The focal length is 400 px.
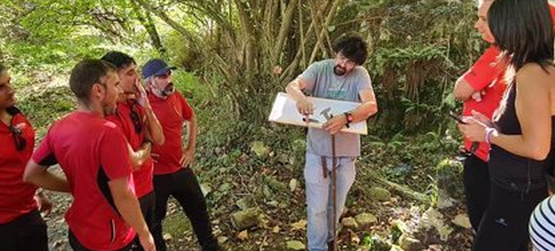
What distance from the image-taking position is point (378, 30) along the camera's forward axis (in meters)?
5.97

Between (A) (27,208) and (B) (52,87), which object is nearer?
(A) (27,208)

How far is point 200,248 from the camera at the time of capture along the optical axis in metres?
3.94

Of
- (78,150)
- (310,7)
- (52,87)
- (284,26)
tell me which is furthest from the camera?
(52,87)

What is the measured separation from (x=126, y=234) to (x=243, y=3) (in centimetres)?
361

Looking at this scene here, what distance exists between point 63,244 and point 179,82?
14.2 ft

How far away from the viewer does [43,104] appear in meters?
11.1

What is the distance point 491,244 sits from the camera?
2059mm

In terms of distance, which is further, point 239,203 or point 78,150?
point 239,203

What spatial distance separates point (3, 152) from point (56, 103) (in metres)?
9.63

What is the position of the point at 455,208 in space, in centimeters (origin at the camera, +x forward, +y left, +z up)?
(371, -165, -76)

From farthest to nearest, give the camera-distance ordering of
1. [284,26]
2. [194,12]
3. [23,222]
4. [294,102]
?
[194,12]
[284,26]
[294,102]
[23,222]

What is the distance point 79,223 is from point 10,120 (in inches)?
32.9

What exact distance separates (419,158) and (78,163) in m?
4.12

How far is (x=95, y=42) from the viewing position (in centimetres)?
976

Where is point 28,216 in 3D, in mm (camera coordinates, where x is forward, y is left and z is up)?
(2693, 1583, -574)

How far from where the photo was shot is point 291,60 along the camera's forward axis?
575 centimetres

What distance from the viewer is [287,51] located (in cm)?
575

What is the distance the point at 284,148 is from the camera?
5.44 m

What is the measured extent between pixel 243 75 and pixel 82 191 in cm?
386

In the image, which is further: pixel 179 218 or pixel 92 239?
pixel 179 218

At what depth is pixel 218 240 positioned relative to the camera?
390 cm

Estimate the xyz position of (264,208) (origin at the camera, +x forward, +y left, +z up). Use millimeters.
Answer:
(4475, 129, -897)
